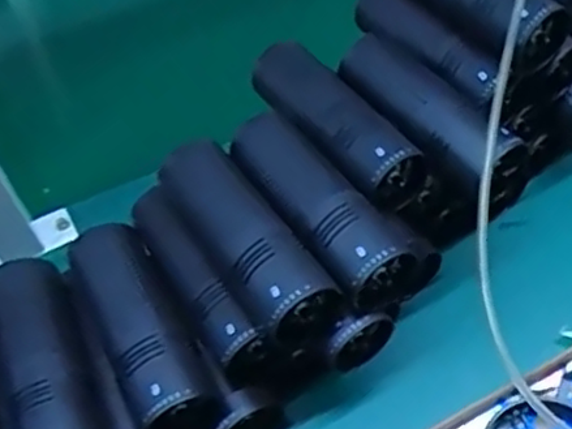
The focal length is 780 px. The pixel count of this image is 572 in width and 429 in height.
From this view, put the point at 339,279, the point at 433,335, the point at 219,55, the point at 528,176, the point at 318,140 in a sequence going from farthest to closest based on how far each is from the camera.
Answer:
the point at 219,55, the point at 528,176, the point at 433,335, the point at 318,140, the point at 339,279

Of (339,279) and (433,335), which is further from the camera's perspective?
(433,335)

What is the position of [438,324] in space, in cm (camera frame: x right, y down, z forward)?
(12.6, 9.0, 63.0)

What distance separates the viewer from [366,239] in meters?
0.506

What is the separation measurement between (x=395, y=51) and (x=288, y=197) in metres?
0.162

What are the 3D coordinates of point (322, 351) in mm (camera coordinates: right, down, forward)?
(24, 91, 517)

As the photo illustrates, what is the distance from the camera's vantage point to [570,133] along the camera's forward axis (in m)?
0.666

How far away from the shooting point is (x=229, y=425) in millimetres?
542

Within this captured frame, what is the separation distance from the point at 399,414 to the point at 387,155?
202 mm

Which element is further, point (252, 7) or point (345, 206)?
point (252, 7)

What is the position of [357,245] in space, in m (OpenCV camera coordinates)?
(0.047, 0.020, 0.501)

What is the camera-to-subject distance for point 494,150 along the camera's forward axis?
1.721ft

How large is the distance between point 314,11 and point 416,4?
0.387m

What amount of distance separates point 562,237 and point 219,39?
1.496ft

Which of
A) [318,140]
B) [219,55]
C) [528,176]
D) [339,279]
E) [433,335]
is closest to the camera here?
[339,279]

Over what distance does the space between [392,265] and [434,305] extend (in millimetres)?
137

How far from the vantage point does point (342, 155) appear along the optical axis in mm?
553

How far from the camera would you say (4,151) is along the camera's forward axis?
81.3cm

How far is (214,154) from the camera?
1.783ft

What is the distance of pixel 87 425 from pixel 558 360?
1.177ft

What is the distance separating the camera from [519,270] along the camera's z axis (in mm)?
653

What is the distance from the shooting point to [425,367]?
612mm

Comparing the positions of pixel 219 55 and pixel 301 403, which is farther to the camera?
pixel 219 55
